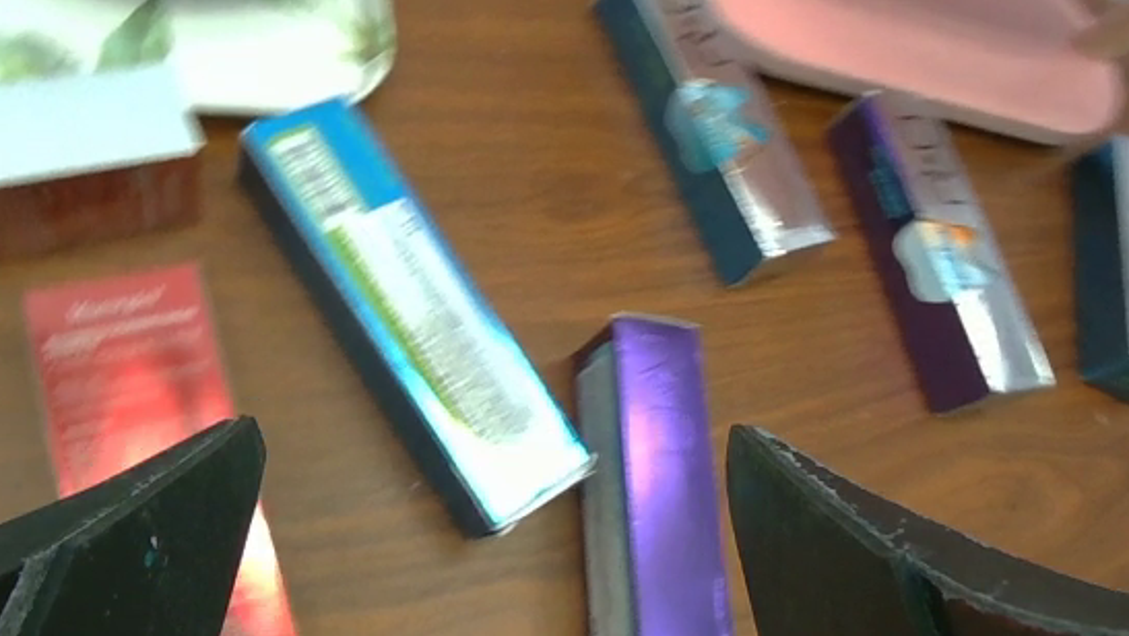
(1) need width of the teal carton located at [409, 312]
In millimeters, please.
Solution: roughly 59 mm
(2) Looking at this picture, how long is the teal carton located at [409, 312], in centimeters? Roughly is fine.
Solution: roughly 19 cm
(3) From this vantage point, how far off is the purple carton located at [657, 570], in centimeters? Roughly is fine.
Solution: roughly 30 cm
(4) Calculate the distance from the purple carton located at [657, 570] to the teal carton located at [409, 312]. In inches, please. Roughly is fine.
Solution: roughly 5 in
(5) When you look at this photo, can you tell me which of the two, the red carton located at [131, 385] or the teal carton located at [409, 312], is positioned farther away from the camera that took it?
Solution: the teal carton
